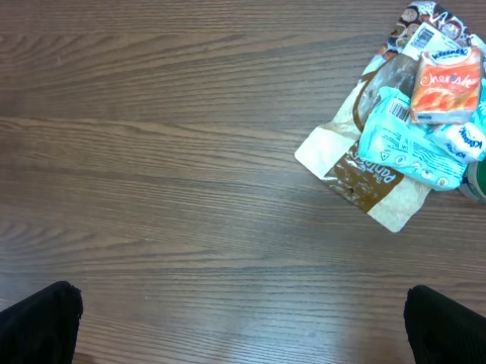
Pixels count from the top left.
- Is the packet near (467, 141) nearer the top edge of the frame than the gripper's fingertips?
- Yes.
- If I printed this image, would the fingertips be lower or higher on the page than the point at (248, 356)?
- Higher.
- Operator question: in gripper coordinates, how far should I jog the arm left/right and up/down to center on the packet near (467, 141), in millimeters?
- Right: 206 mm, then down: 23 mm.
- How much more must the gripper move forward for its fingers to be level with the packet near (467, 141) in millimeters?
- 228 mm.
